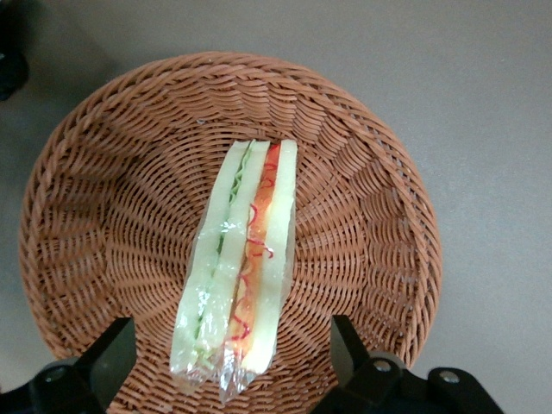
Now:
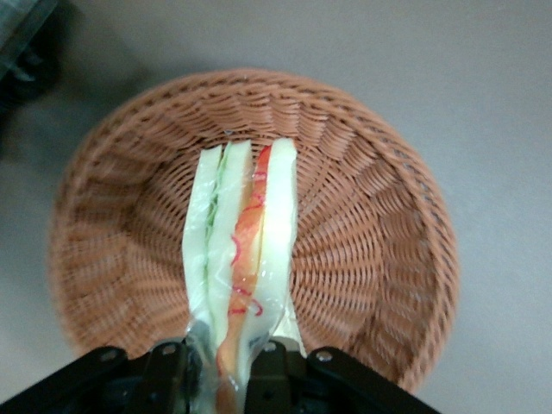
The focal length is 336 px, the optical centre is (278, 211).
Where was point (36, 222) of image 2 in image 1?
[13, 224]
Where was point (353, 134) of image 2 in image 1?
[324, 113]
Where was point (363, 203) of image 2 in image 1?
[342, 187]
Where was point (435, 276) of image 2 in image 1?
[418, 256]
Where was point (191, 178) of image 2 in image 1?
[167, 171]
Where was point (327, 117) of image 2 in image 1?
[297, 98]
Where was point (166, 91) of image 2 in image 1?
[132, 80]
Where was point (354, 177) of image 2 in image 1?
[330, 159]
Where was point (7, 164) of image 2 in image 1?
out of view
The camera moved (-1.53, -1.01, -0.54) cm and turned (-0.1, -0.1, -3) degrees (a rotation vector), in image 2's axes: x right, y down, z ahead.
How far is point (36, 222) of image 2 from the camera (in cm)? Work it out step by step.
In image 1: (13, 224)
Lens distortion: small
With the camera's turn undone = (13, 224) rotated by (0.1, 0.1, 3) degrees = (14, 210)
Disparity in x = 14 − 36 = -22 px
Pixels from centre = 14 − 278 = -264 px
Depth = (focal length × move right − pixels from centre × move ahead) ÷ disparity = (336 × (-1.53) − (-264) × (-0.54)) ÷ (-22) = (-514.08 − 142.56) ÷ (-22) = -656.64 ÷ (-22) = 29.8 cm
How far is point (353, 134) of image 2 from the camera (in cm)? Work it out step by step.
In image 1: (324, 113)
Lens distortion: small
With the camera's turn undone = (324, 113) rotated by (0.1, 0.1, 3) degrees = (330, 115)
Disparity in x = 330 − 353 = -23 px
Pixels from centre = 330 − 278 = 52 px
Depth = (focal length × move right − pixels from centre × move ahead) ÷ disparity = (336 × (-1.53) − 52 × (-0.54)) ÷ (-23) = (-514.08 − (-28.08)) ÷ (-23) = -486 ÷ (-23) = 21.1 cm
